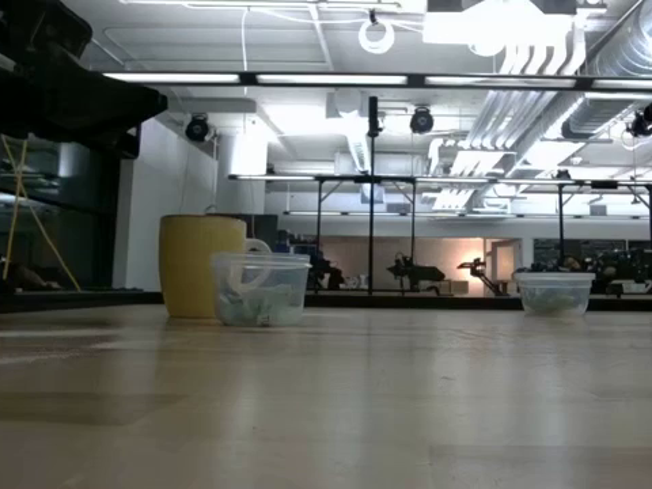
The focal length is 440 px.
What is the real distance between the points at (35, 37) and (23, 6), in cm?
2.3
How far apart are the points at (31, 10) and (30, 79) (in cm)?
7.1
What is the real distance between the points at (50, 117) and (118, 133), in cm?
5.8
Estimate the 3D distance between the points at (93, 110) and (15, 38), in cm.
8.7
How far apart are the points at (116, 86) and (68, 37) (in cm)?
9.1
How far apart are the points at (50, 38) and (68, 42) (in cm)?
1.7
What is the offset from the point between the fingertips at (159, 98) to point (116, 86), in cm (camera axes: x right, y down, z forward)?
-2.5, -0.4, -1.8
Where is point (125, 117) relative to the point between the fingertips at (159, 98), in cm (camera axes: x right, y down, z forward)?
-3.6, 1.2, 1.3
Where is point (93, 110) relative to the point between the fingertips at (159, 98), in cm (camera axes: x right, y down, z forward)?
-4.0, 1.7, -2.3
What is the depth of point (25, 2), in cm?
35.2
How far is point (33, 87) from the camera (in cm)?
32.6
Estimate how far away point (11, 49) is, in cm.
34.5
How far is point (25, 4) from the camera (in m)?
0.352
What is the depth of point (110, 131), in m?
0.381
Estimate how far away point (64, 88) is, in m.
0.346
